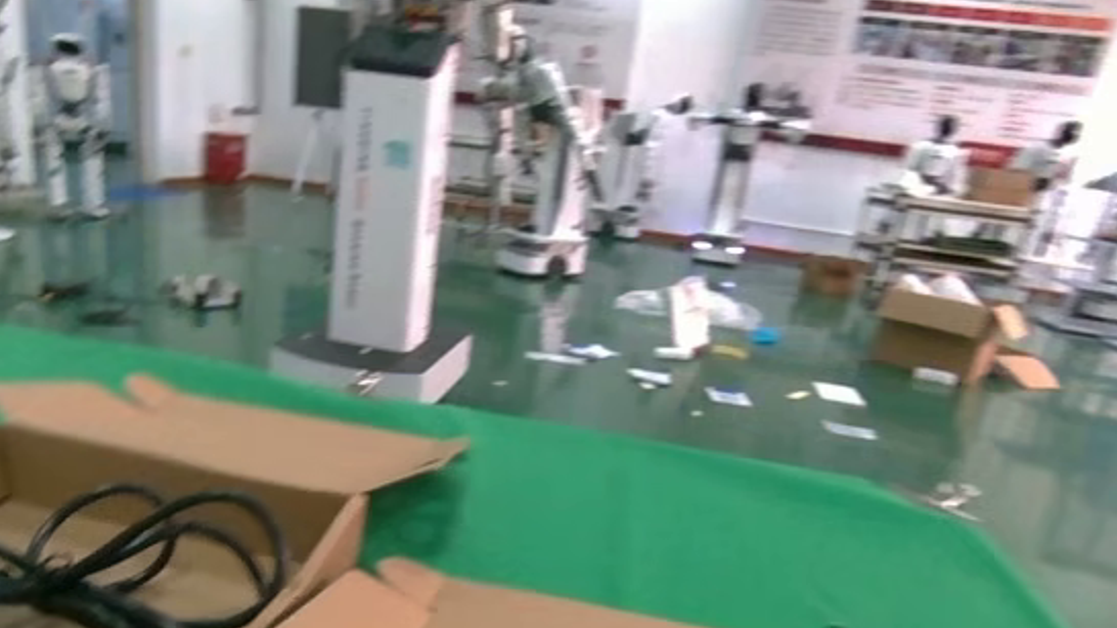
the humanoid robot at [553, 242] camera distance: 566cm
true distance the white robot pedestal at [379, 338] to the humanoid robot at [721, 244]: 473cm
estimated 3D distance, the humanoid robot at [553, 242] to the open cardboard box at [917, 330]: 241cm
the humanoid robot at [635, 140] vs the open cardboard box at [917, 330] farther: The humanoid robot
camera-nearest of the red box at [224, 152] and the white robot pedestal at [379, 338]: The white robot pedestal
